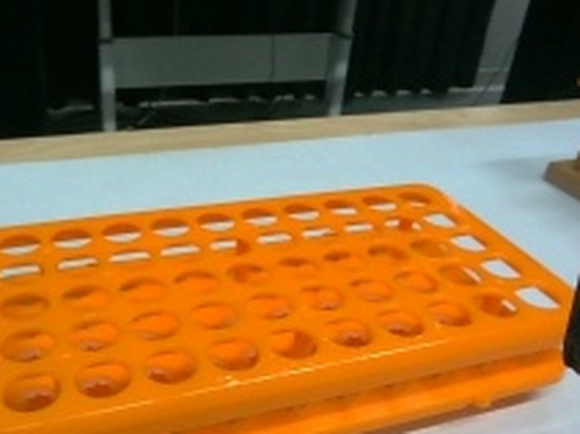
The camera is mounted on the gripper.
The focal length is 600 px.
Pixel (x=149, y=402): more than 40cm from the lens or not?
No.
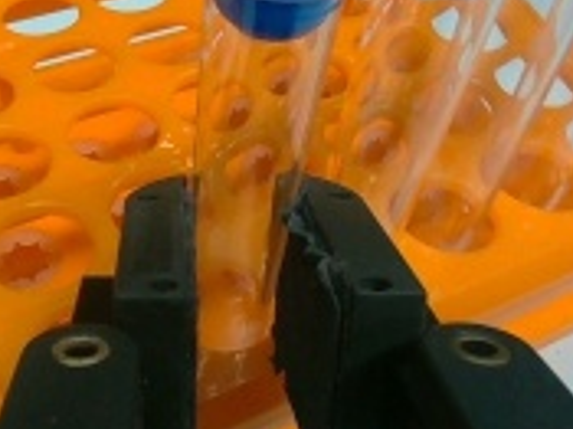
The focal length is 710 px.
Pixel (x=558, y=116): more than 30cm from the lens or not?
No.
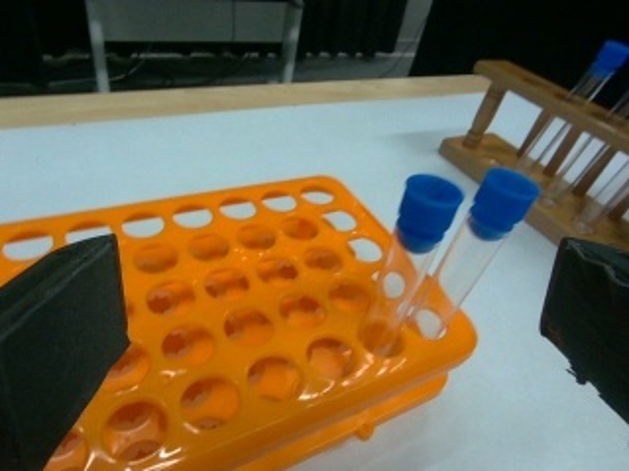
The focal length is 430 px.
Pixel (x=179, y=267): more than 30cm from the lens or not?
No.
